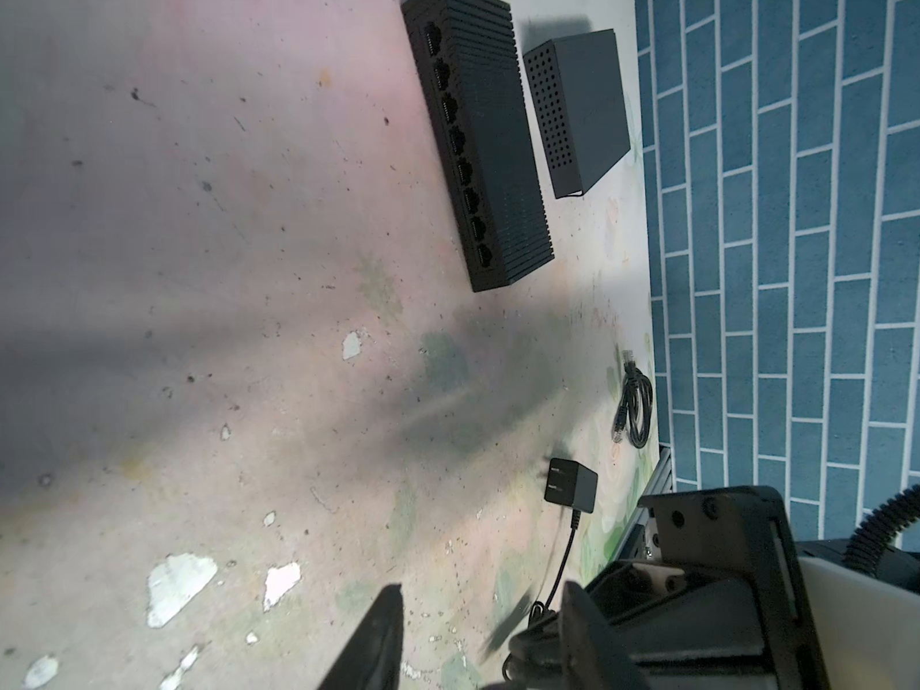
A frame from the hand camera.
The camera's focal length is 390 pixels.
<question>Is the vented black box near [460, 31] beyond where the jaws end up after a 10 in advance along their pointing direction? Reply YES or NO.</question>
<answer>NO</answer>
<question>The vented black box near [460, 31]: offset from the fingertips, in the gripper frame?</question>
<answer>0.2 in left; 5.7 in up; 7.4 in forward</answer>
